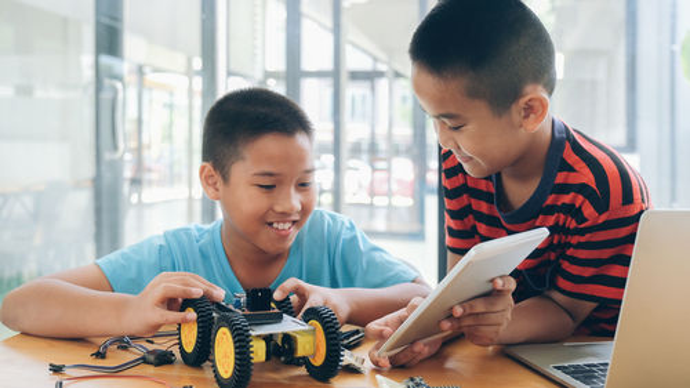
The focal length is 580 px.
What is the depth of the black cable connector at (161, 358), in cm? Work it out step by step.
Endpoints: (142, 359), (175, 357)
True span ≈ 5.0 cm
Span in pixels = √((175 − 142)² + (359 − 357)²) = 33 px
Depth = focal length × true span / span in pixels = 580 × 5.0 / 33 = 87.9 cm
